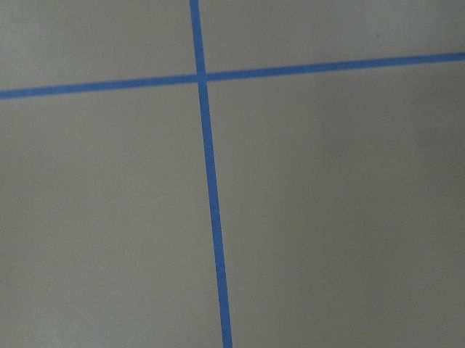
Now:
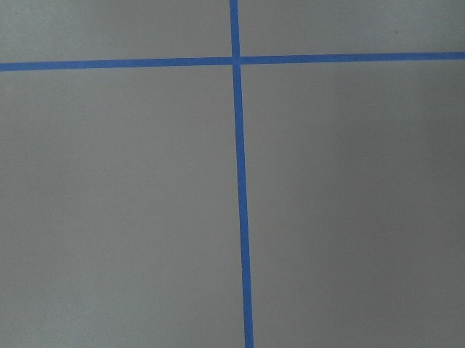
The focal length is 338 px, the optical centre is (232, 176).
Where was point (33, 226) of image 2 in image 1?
out of view
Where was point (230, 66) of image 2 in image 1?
[195, 84]
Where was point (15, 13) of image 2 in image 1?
out of view
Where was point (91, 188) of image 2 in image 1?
[47, 229]
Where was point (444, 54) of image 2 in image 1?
[432, 57]
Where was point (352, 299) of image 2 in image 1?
[344, 335]
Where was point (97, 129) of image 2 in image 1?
[51, 163]
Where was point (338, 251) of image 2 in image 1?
[326, 284]
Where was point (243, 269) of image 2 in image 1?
[221, 310]
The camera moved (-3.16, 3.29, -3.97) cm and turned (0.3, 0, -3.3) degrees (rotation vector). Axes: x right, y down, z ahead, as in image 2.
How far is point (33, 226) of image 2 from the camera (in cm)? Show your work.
In image 1: out of view, so can't triangulate
Depth ≈ 38.5 cm
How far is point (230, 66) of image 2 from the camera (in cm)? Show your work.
In image 1: (195, 84)
Lens distortion: small
Corrected for the turn = (195, 84) rotated by (-0.3, 0, 3.3) degrees = (200, 84)
Parallax in x = 200 - 230 = -30 px
Pixels from centre = 200 - 232 = -32 px
Depth = (focal length × move right - pixels from centre × move ahead) / parallax = (338 × (-3.16) - (-32) × (-3.97)) / (-30) = (-1068.08 - 127.04) / (-30) = -1195.12 / (-30) = 39.8 cm
